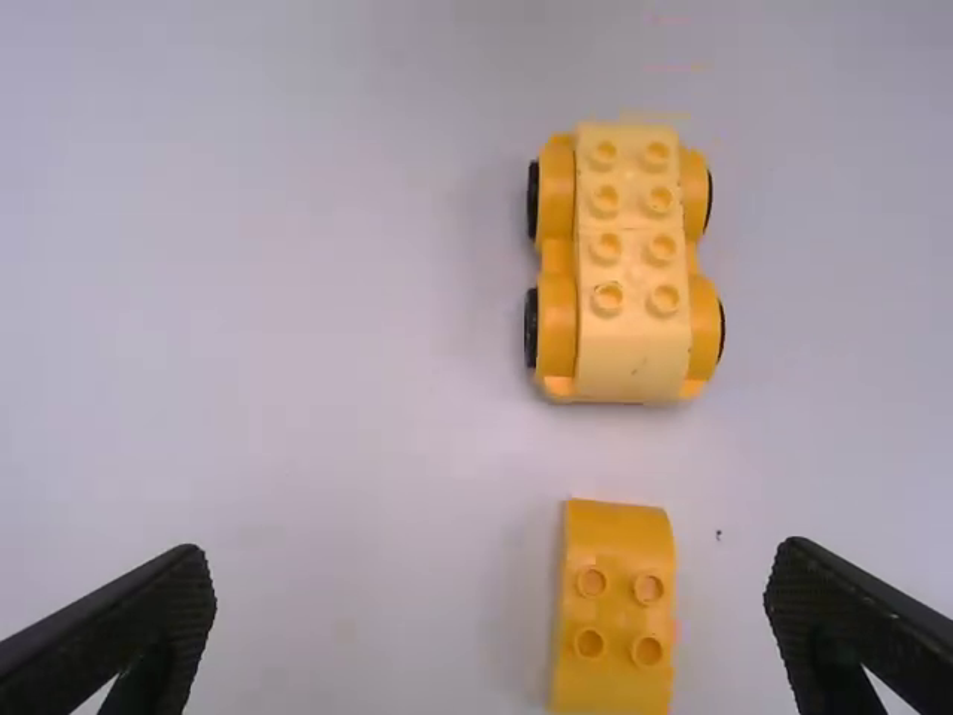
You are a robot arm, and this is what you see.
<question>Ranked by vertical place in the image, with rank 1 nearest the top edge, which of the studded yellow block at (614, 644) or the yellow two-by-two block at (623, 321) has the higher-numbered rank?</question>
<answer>the studded yellow block</answer>
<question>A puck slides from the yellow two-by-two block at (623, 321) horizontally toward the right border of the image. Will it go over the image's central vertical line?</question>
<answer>no</answer>
